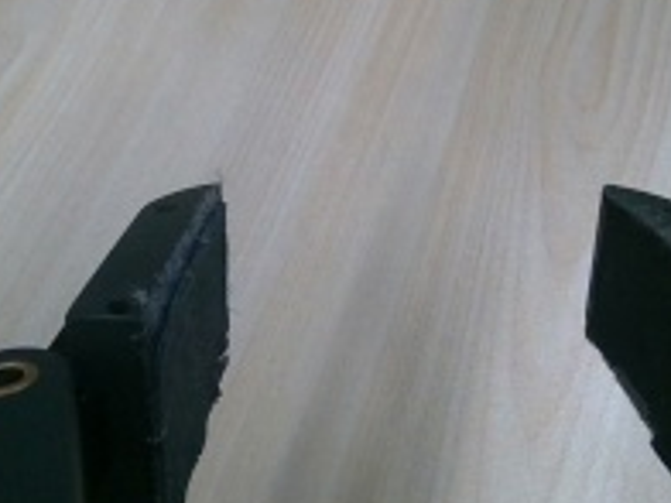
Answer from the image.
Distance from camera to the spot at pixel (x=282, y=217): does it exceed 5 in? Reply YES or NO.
YES
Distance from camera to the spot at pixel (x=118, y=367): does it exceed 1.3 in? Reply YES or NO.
YES
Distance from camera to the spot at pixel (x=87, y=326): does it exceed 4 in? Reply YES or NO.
NO
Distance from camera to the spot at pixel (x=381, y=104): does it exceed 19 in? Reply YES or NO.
NO
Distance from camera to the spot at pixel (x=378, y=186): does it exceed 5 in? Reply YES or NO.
YES
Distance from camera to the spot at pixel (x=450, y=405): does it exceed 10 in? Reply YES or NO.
NO
